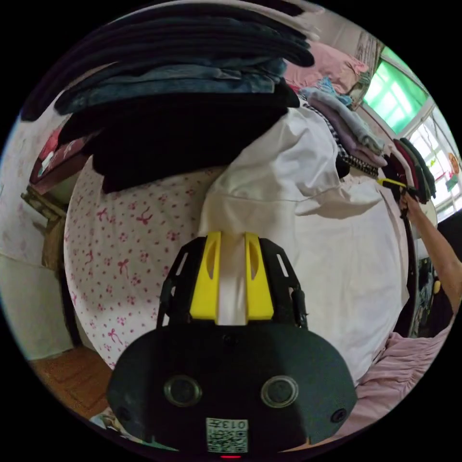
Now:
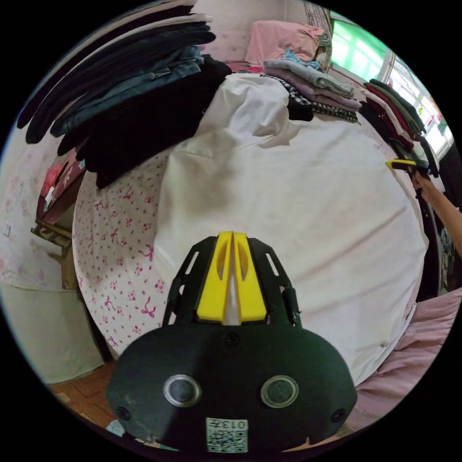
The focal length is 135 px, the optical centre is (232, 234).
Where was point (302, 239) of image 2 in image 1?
[315, 306]
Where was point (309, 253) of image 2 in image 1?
[316, 317]
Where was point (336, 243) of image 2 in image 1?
[336, 309]
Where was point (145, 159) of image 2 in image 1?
[170, 175]
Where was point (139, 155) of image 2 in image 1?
[165, 169]
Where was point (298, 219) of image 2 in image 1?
[316, 289]
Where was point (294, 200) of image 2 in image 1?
[317, 271]
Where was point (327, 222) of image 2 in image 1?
[336, 292]
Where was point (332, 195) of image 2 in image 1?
[345, 266]
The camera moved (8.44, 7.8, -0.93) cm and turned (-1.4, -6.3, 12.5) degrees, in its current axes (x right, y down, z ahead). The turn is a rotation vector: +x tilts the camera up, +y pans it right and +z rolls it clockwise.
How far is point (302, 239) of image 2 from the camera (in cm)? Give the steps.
Same point in image 1: (315, 306)
Lens distortion: too large to triangulate
Depth by eye ≈ 18.5 cm
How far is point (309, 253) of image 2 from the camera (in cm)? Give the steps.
Same point in image 1: (316, 317)
Lens distortion: too large to triangulate
Depth by eye ≈ 17.9 cm
